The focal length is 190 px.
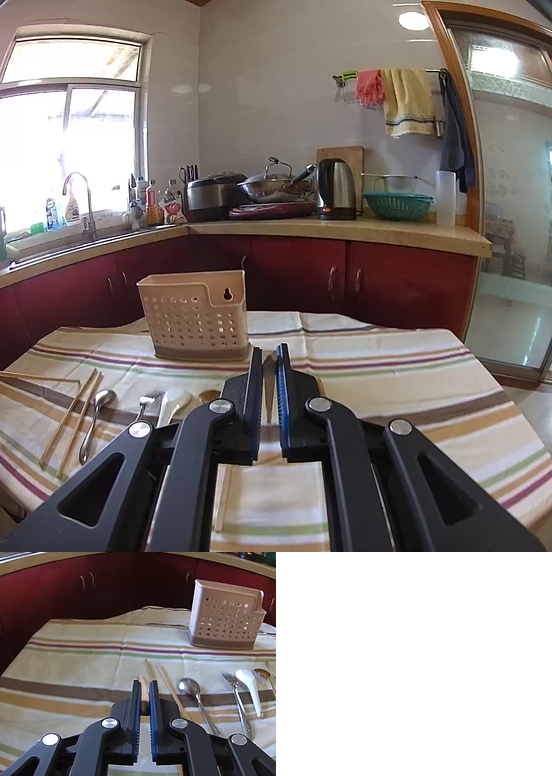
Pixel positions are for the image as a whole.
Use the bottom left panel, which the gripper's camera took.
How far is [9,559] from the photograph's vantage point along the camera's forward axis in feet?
1.465

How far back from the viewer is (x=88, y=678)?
33.3 cm

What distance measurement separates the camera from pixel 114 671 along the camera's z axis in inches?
13.87

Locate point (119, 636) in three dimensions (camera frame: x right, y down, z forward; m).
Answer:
(-0.045, -0.064, 0.445)

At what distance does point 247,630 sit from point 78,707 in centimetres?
39.6

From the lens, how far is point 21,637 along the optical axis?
1.917 ft

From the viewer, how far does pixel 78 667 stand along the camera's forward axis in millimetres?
354

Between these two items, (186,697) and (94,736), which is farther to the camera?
(186,697)

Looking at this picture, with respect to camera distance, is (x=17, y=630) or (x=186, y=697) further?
(x=17, y=630)

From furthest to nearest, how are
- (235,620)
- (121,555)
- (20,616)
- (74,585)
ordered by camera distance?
(121,555) > (74,585) > (20,616) > (235,620)

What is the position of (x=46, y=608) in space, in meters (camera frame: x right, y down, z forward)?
(-0.344, -0.199, 0.628)

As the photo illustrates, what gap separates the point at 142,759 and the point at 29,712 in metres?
0.186

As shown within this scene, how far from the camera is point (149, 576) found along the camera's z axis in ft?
3.158

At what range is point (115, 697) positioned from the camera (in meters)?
0.303

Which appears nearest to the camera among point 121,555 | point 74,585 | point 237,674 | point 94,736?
point 94,736

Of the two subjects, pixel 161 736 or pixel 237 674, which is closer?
pixel 161 736

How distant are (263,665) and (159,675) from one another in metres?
0.253

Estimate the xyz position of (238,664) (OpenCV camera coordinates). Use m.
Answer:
(0.220, 0.007, 0.375)

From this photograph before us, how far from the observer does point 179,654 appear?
400 millimetres

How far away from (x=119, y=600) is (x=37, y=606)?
486mm

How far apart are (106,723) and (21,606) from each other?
0.632 metres

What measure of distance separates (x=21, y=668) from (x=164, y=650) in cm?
31.1

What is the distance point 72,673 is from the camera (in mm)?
340
